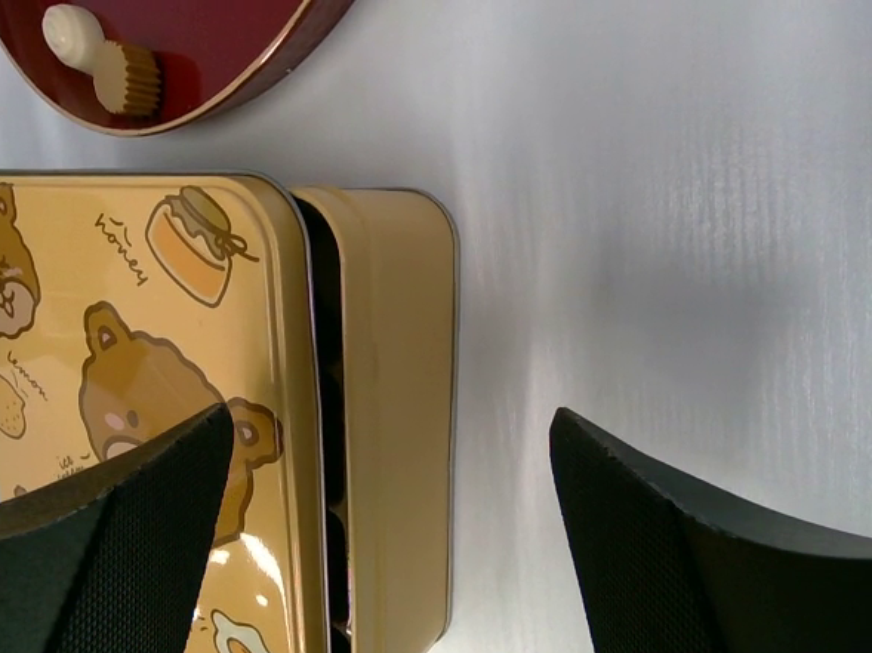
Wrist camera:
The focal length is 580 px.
If the gold gridded tin at (x=117, y=304) were slid sideways to the farther side edge of the photo, which edge would it reach, right or left? -> right
Tapping the gold gridded tin at (x=117, y=304) on its left edge sends it which way, toward the centre or away from the centre of the image? -> toward the centre
Were the photo reflected across its vertical midline, where would the red plate at (x=222, y=51) end up, left or right? -> right
